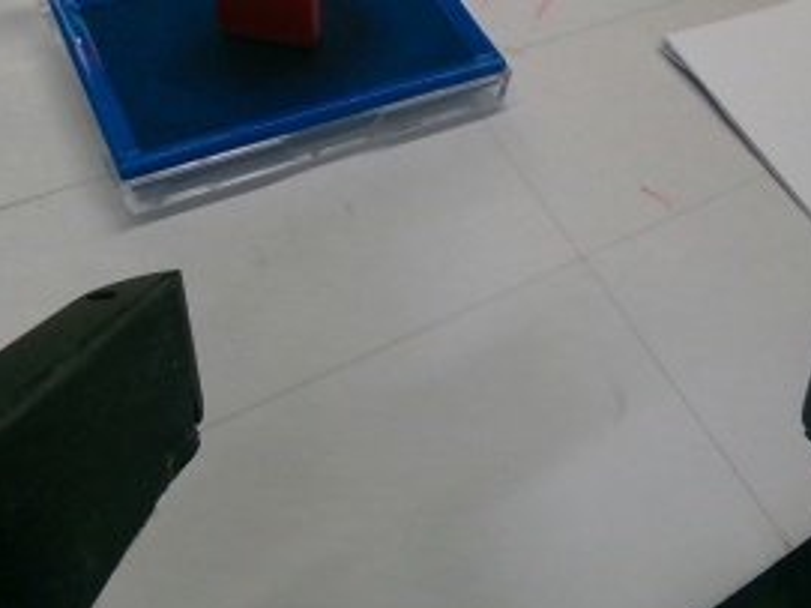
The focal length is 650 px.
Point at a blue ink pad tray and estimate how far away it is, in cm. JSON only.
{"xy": [225, 112], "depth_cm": 20.1}
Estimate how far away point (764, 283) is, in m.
0.220
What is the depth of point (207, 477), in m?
0.166
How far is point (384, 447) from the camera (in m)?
0.176
